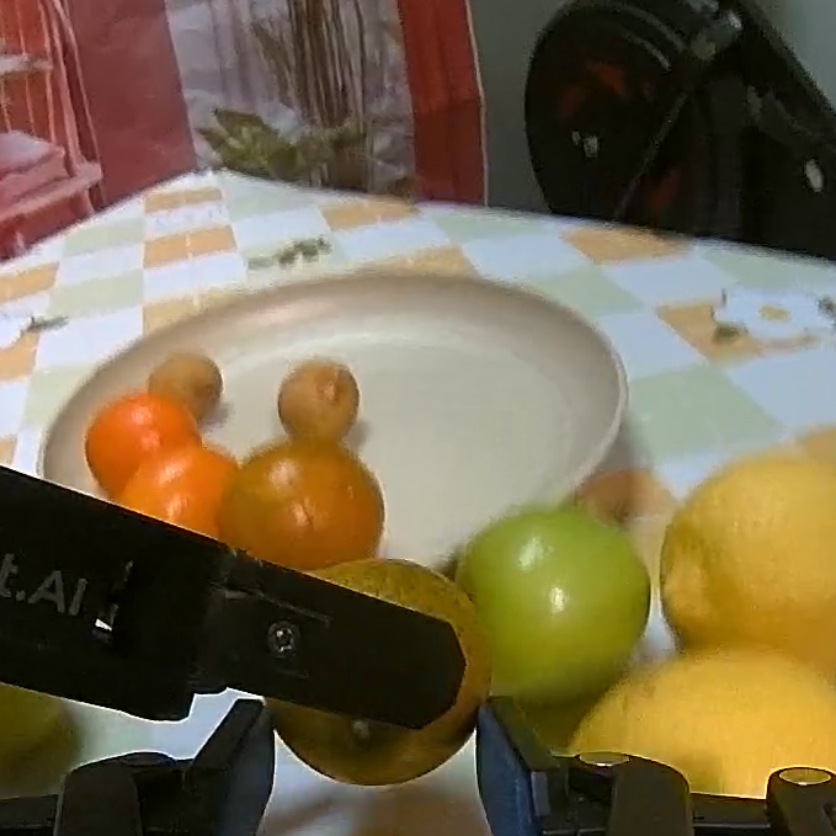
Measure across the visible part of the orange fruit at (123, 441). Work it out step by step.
Physical span ≈ 3.6 cm
Endpoints: (89, 465), (180, 404)
Span in pixels = √((180 - 89)² + (465 - 404)²) = 110 px
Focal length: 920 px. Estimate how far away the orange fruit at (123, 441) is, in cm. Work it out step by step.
Distance from the camera = focal length · physical span / span in pixels = 920 · 3.6 / 110 = 30.1 cm
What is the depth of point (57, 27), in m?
0.85
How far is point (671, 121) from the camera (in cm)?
111.6
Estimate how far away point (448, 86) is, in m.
1.09
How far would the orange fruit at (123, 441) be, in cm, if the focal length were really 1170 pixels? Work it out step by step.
Distance from the camera = focal length · physical span / span in pixels = 1170 · 3.6 / 110 = 38.3 cm
